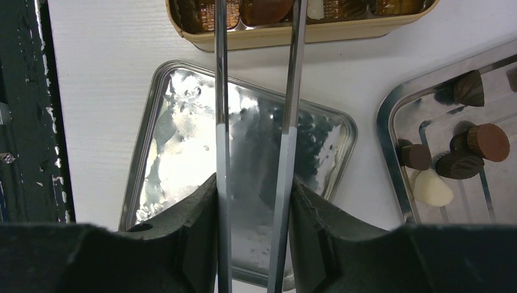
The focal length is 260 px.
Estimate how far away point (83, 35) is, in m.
0.23
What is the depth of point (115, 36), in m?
0.23
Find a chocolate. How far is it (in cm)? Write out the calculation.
Pixel: (469, 93)
Endpoints: (465, 76), (470, 106)
Size in pixels = √((470 - 465)² + (106 - 76)²) = 30 px
True size ≈ 2.6 cm
Depth = focal length · true size / size in pixels = 260 · 2.6 / 30 = 22.5 cm
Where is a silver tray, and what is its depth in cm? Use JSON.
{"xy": [173, 162], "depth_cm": 24.6}
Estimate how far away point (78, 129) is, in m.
0.24
